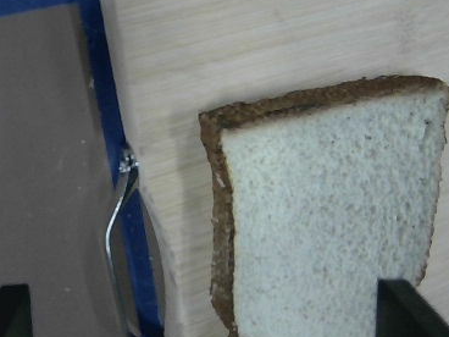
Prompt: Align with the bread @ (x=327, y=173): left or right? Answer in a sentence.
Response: From the hand's current position, the bread @ (x=327, y=173) is to the right.

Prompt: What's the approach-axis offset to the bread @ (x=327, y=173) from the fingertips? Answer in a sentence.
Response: Measured along the approach axis, the fingertips are short of the bread @ (x=327, y=173) by 6.6 cm.

